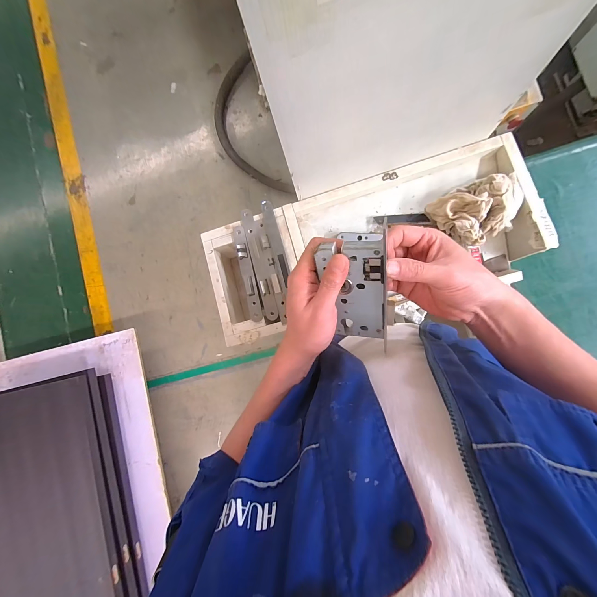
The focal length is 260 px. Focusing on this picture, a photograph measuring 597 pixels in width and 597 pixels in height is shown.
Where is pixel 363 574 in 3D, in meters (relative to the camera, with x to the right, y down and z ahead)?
(0.037, 0.156, 0.147)

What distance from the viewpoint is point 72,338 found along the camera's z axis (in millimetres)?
1892

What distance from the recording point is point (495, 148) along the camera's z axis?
17.16 inches

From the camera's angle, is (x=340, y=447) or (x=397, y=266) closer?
(x=340, y=447)

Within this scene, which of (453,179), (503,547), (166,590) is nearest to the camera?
(503,547)

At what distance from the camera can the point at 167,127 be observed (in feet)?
5.860

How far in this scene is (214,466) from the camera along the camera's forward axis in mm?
342

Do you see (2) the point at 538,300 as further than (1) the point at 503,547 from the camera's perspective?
Yes

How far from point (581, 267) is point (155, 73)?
251.6cm

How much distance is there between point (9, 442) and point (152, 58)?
247.0 centimetres

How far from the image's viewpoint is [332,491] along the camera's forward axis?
0.183 metres

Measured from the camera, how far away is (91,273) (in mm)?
1896

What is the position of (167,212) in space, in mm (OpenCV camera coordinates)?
(-905, -596, 1810)

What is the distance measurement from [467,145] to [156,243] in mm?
1870

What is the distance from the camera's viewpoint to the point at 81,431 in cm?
135.9

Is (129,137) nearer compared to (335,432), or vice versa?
(335,432)

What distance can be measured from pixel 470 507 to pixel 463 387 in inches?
3.40

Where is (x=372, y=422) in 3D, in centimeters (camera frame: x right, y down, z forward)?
(5.9, 9.9, 20.9)

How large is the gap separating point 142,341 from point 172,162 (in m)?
1.233

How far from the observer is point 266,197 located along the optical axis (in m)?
1.690

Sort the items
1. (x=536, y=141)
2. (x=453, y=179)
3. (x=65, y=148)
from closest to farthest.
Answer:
(x=453, y=179) → (x=536, y=141) → (x=65, y=148)

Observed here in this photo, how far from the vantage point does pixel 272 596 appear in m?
0.155

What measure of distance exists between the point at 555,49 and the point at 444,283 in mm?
309
